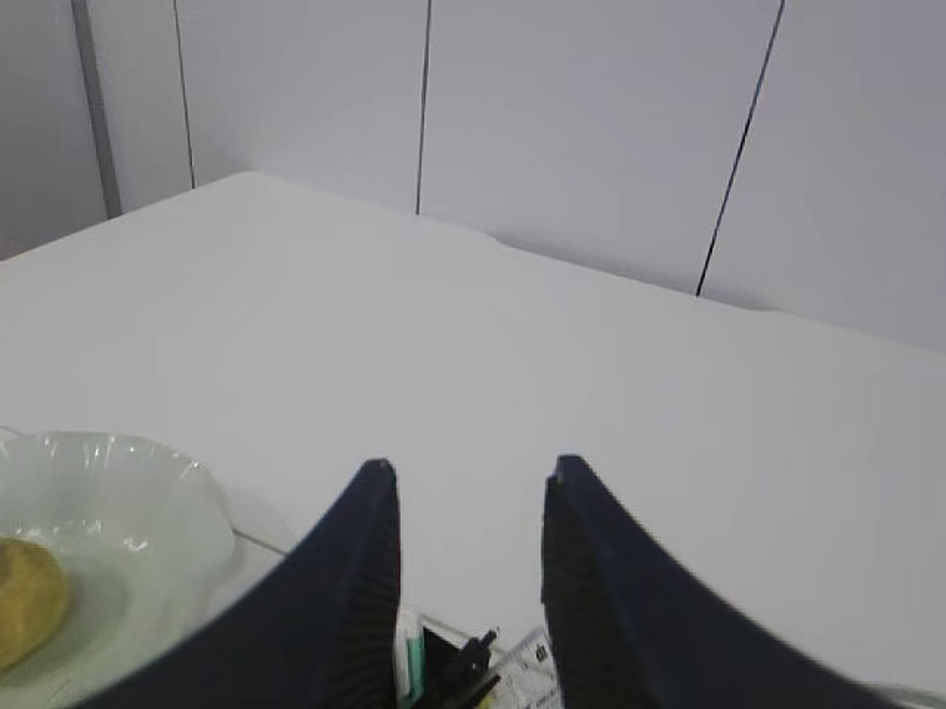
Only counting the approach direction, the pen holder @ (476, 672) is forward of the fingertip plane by 12.6 cm.
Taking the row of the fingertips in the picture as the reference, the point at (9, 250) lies above it.
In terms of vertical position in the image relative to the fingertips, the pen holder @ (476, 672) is further down.
